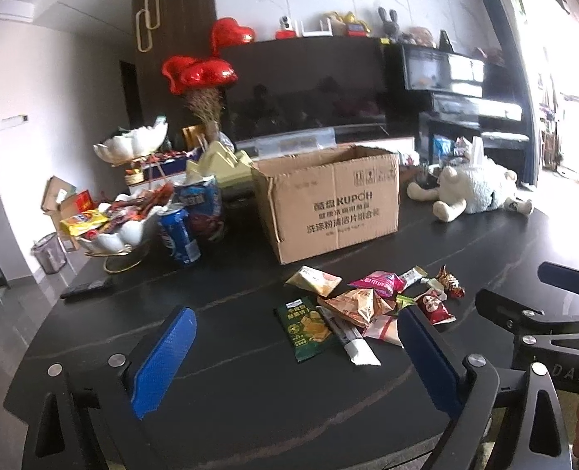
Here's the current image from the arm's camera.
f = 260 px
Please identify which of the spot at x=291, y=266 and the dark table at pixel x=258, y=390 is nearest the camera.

The dark table at pixel x=258, y=390

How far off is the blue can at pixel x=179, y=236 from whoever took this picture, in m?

0.427 metres

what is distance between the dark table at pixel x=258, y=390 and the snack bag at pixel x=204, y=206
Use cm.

36.2 centimetres

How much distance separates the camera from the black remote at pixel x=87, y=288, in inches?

16.1 inches

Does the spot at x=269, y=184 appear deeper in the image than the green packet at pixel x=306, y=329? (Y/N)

Y

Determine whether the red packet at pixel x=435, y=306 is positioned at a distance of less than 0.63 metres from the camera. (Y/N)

Y

